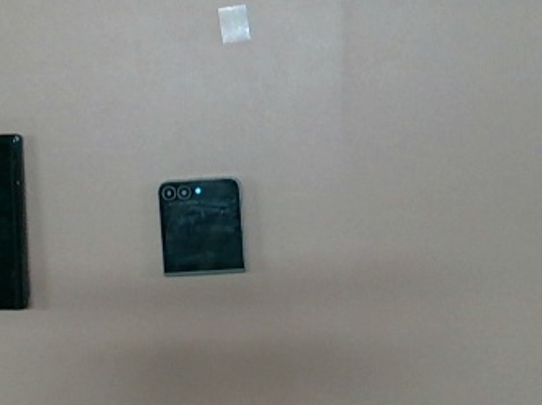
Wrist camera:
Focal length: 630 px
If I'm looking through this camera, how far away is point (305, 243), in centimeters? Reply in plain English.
Along the camera's viewing axis, point (305, 243) is 55.7 centimeters out.

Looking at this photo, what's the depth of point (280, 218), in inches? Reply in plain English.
The z-distance from the camera to point (280, 218) is 21.8 inches.

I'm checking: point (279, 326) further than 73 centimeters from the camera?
no

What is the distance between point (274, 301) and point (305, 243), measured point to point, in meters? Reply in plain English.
The straight-line distance between point (274, 301) and point (305, 243) is 0.059 meters.

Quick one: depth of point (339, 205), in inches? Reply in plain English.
Along the camera's viewing axis, point (339, 205) is 21.9 inches out.

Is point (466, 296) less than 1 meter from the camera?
yes

